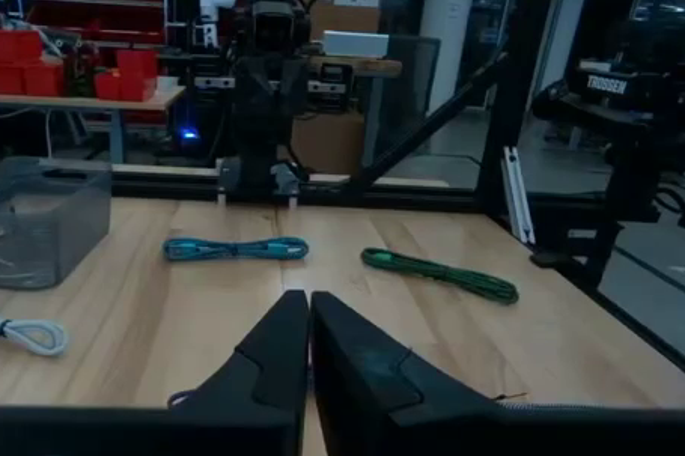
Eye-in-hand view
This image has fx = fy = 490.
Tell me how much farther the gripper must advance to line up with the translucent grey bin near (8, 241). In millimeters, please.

About 328 mm.

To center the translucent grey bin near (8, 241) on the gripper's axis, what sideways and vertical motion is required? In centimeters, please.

Move 26 cm left and 11 cm down.

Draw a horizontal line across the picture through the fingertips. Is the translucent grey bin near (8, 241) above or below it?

In the picture, the translucent grey bin near (8, 241) is above the fingertips.

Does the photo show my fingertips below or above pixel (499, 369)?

In the photo, the fingertips are above pixel (499, 369).

